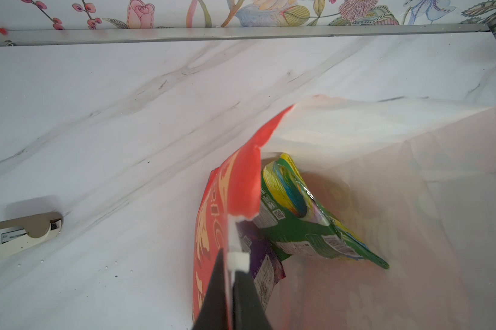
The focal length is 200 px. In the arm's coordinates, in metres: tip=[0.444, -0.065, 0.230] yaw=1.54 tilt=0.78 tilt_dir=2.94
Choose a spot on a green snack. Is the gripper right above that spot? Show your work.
Green snack: at (298, 220)
Spot straight below the gripper: (207, 227)
Offset right in the image: about 0.072 m
Offset up in the image: about 0.013 m
Image right, in the arm's axes = (cos(yaw), sin(yaw)) = (cos(1.54), sin(1.54)) = (0.031, 1.000)
Image up, in the arm's axes = (-sin(yaw), cos(yaw)) = (-1.000, 0.031)
Move = offset right * image right + offset up * image up = 0.072 * (0.031, 1.000) + 0.013 * (-1.000, 0.031) = (-0.011, 0.072) m
Target = tip + move = (0.444, -0.065) + (-0.011, 0.072) = (0.433, 0.007) m
Length of the move = sqrt((-0.011)^2 + 0.072^2) = 0.073 m
Lined up (within 0.02 m)? 0.073 >= 0.02, so no
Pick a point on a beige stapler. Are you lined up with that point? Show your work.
Beige stapler: at (28, 235)
Spot straight below the gripper: (207, 227)
Offset right in the image: about -0.216 m
Offset up in the image: about -0.005 m
Image right, in the arm's axes = (cos(yaw), sin(yaw)) = (cos(1.54), sin(1.54)) = (0.031, 1.000)
Image up, in the arm's axes = (-sin(yaw), cos(yaw)) = (-1.000, 0.031)
Move = offset right * image right + offset up * image up = -0.216 * (0.031, 1.000) + (-0.005) * (-1.000, 0.031) = (-0.002, -0.216) m
Target = tip + move = (0.444, -0.065) + (-0.002, -0.216) = (0.442, -0.281) m
Length of the move = sqrt((-0.002)^2 + (-0.216)^2) = 0.216 m
Lined up (within 0.02 m)? 0.216 >= 0.02, so no
